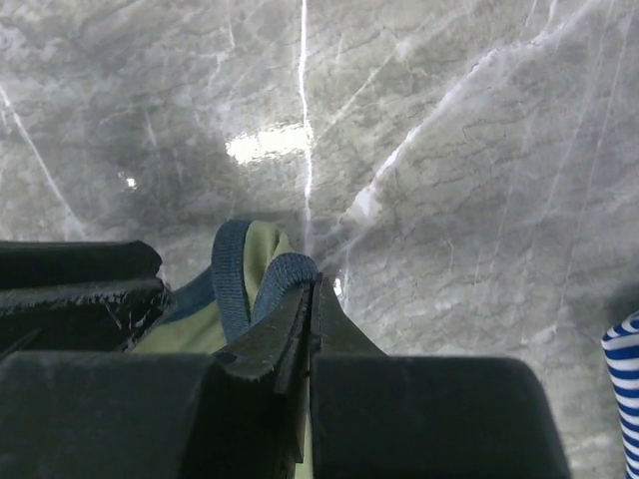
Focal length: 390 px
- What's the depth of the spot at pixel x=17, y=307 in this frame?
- 104 millimetres
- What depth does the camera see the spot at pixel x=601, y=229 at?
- 166 millimetres
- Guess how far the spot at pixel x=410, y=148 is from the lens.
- 169 millimetres
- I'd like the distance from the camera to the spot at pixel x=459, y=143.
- 166 millimetres
